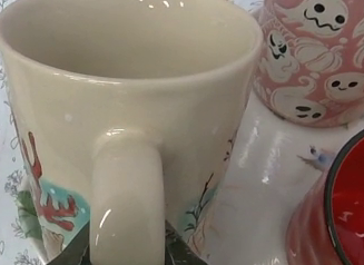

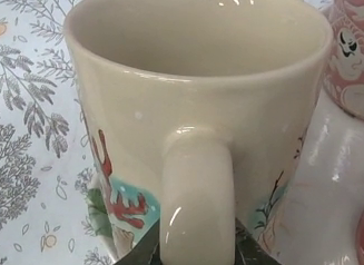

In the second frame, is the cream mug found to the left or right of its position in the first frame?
Right

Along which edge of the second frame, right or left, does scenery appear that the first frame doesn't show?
Left

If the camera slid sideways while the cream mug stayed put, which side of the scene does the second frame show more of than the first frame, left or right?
Left

